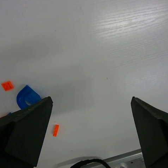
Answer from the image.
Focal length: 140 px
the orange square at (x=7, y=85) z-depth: 26.1 cm
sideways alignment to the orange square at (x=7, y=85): 16.3 cm left
